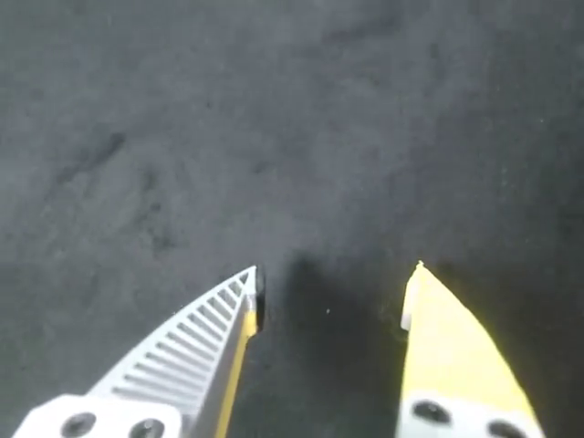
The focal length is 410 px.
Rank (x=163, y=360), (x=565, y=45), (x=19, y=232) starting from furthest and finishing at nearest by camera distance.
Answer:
(x=19, y=232), (x=565, y=45), (x=163, y=360)

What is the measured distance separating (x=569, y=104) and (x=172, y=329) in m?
0.134

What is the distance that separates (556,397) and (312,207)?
10.1cm

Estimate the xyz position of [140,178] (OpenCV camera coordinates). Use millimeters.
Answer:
(-49, -13, 145)

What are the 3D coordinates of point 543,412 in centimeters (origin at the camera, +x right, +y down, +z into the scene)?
(8.6, 6.6, 13.6)

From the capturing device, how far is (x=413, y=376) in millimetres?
85

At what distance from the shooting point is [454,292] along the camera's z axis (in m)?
0.137

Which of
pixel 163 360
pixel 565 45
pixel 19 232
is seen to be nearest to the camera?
pixel 163 360

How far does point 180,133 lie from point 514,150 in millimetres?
109

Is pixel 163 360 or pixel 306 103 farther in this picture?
pixel 306 103

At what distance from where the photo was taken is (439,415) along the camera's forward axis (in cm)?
7.7

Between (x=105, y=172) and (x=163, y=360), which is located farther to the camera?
(x=105, y=172)

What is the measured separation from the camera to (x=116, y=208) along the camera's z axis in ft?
0.482

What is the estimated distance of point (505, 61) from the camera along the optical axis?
13.0 centimetres

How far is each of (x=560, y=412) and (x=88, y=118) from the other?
18.8 centimetres

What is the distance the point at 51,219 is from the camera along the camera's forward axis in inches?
5.90

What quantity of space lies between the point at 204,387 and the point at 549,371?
0.117m

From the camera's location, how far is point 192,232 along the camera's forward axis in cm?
14.5

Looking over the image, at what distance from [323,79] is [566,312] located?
109mm

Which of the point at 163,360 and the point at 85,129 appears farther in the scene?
the point at 85,129

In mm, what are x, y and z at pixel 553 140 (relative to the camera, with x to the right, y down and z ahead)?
(85, -23, 130)

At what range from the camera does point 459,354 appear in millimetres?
91

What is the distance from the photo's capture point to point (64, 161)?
0.485 ft
